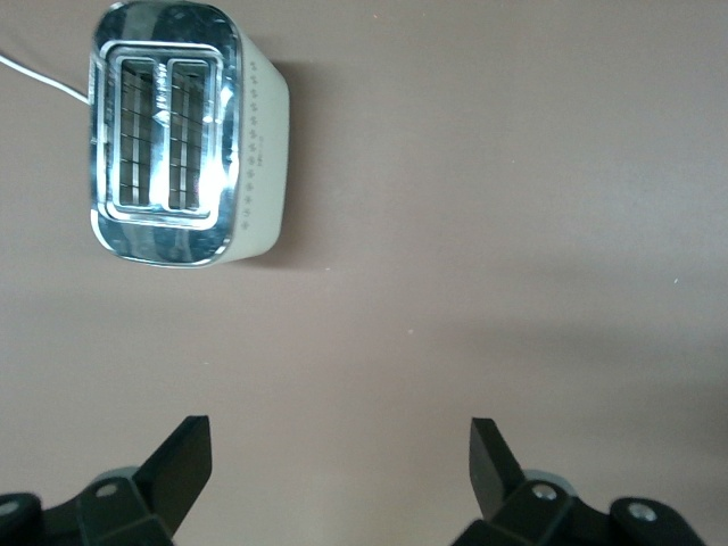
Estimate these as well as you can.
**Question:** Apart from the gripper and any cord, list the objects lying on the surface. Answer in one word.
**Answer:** Toaster

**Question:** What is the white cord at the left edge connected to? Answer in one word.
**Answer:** Toaster

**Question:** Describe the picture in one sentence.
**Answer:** A white toaster with a shiny metal top sits on a plain greyish-beige surface, with the two black fingers of a gripper showing at the bottom.

**Question:** Judging from the image, how far is the toaster at (182, 131) from the point at (312, 528), in inches? A rough figure will do. Answer in a sentence.
**Answer:** That's roughly 22 inches.

**Question:** Between the toaster at (182, 131) and the point at (496, 139), which is further from where the shot was taken? Answer in a sentence.
**Answer:** The point at (496, 139) is further.

**Question:** Distance of the point at (445, 389) relative to the point at (496, 139), in inches? A rough figure will do. Tell me briefly.
**Answer:** Around 13 inches.

